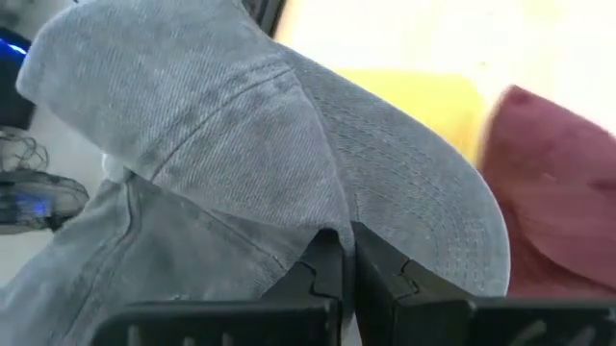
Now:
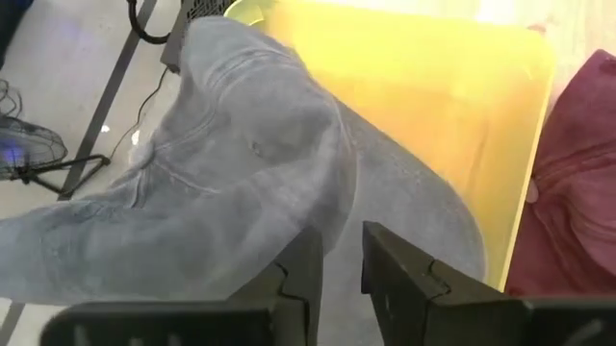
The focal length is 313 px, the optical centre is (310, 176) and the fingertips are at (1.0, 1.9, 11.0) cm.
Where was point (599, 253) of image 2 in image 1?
[541, 245]
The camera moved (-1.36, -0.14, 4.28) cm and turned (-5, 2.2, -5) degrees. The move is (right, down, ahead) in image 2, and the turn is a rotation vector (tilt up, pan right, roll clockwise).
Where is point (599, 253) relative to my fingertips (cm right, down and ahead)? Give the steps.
Same point in image 1: (541, 245)
Lens distortion: small
Without the rotation = (541, 245) rotated by (5, -2.2, 5) degrees = (514, 234)
Parallax in x = 514 - 599 = -85 px
Pixels from centre = 514 - 310 = 204 px
Depth = (focal length * move right - pixels from centre * move ahead) / parallax = (313 * (-1.36) - 204 * 4.28) / (-85) = (-425.68 - 873.12) / (-85) = -1298.8 / (-85) = 15.3 cm
Right of the camera ~ 14.3 cm
Down from the camera ~ 3.8 cm
Offset = (right, down, depth) - fingertips = (14.3, 3.8, 15.3) - (1.0, 1.9, 11.0) = (13.3, 1.9, 4.3) cm
Between the fingers? no
